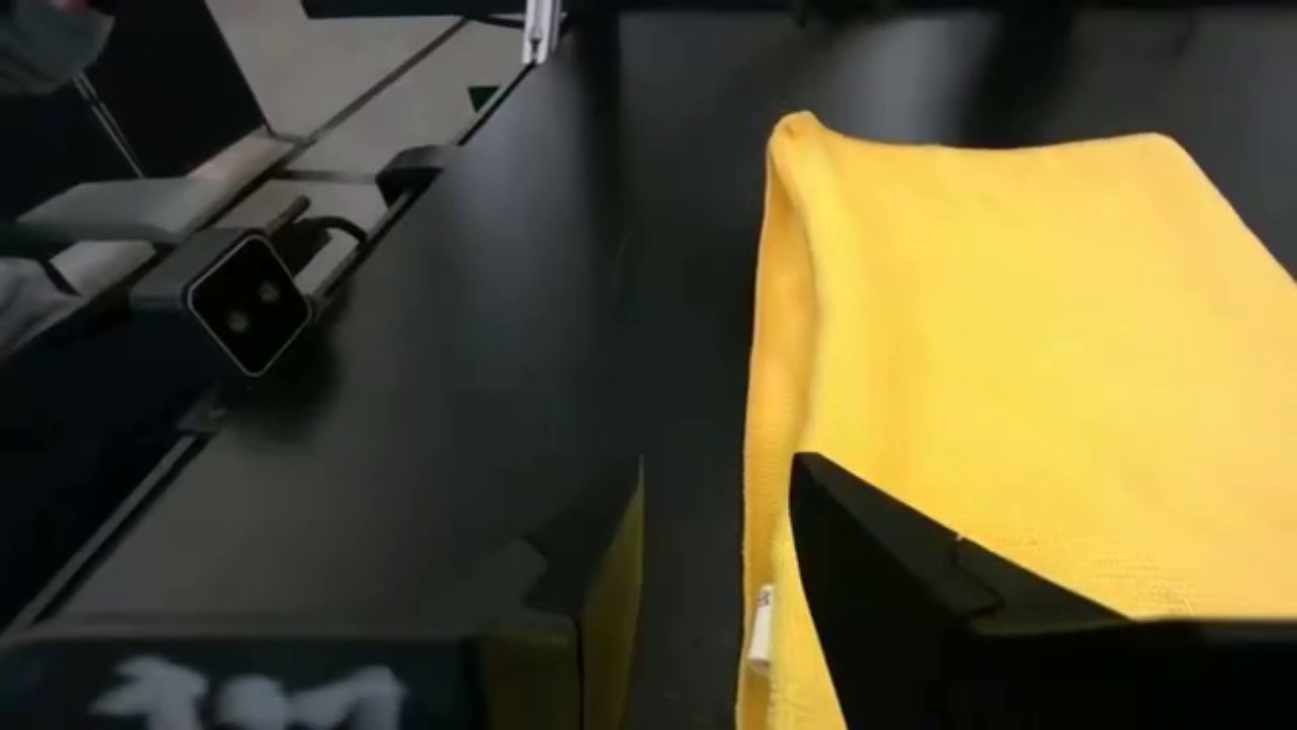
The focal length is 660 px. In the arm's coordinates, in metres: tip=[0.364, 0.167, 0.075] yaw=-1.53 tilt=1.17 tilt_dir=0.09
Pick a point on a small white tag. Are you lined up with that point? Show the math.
Small white tag: at (758, 647)
Spot straight below the gripper: (733, 674)
Gap right in the picture: about 0.007 m
Gap up in the picture: about 0.006 m
Picture right, in the arm's axes = (cos(yaw), sin(yaw)) = (cos(-1.53), sin(-1.53)) = (0.041, -0.999)
Picture up, in the arm's axes = (-sin(yaw), cos(yaw)) = (0.999, 0.041)
Move = gap right * picture right + gap up * picture up = 0.007 * (0.041, -0.999) + 0.006 * (0.999, 0.041) = (0.006, -0.007) m
Target = tip + move = (0.364, 0.167) + (0.006, -0.007) = (0.370, 0.160) m
Distance to move = sqrt(0.006^2 + (-0.007)^2) = 0.009 m
Lined up (within 0.02 m)? 0.009 < 0.02, so yes
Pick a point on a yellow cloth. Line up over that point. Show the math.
Yellow cloth: at (1024, 343)
Spot straight below the gripper: (733, 674)
Gap right in the picture: about 0.111 m
Gap up in the picture: about 0.108 m
Picture right, in the arm's axes = (cos(yaw), sin(yaw)) = (cos(-1.53), sin(-1.53)) = (0.041, -0.999)
Picture up, in the arm's axes = (-sin(yaw), cos(yaw)) = (0.999, 0.041)
Move = gap right * picture right + gap up * picture up = 0.111 * (0.041, -0.999) + 0.108 * (0.999, 0.041) = (0.112, -0.106) m
Target = tip + move = (0.364, 0.167) + (0.112, -0.106) = (0.476, 0.061) m
Distance to move = sqrt(0.112^2 + (-0.106)^2) = 0.154 m
Lined up before moving (within 0.02 m)? 0.154 >= 0.02, so no
